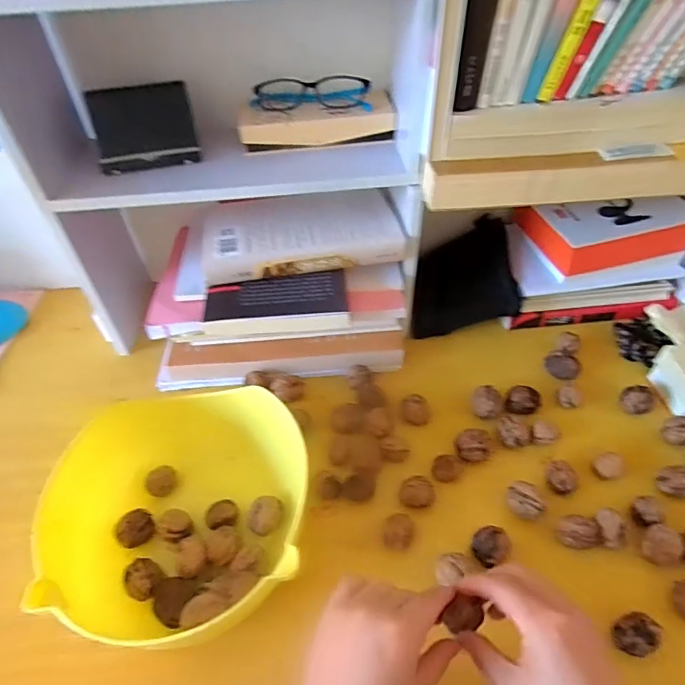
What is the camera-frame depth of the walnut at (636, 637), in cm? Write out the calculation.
Edges: (610, 633), (662, 633)
Physical size parallel to the image plane ≈ 4.1 cm
Size in the image = 662 − 610 = 52 px
Focal length ≈ 470 px
Distance = focal length × physical size / size in the image = 470 × 4.1 / 52 = 37.1 cm
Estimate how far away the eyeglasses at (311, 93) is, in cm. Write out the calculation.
Edges: (253, 95), (370, 90)
Physical size parallel to the image plane ≈ 12.8 cm
Size in the image = √((370 − 253)² + (95 − 90)²) = 117 px
Distance = focal length × physical size / size in the image = 470 × 12.8 / 117 = 51.4 cm
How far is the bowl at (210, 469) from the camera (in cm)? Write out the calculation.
Edges: (32, 519), (302, 519)
Physical size parallel to the image plane ≈ 25.0 cm
Size in the image = 302 − 32 = 270 px
Distance = focal length × physical size / size in the image = 470 × 25.0 / 270 = 43.5 cm
